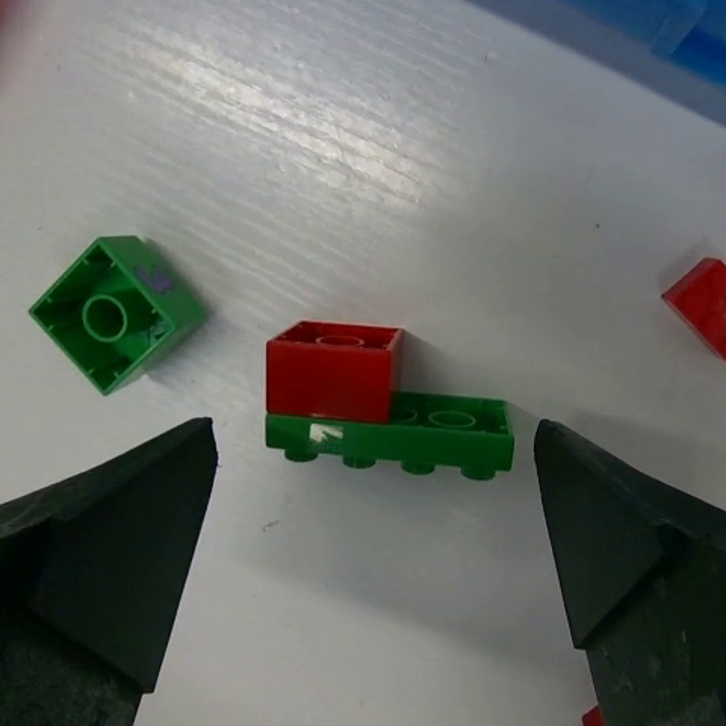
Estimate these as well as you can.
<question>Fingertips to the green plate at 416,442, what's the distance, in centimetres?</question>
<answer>Roughly 1.1 cm.</answer>
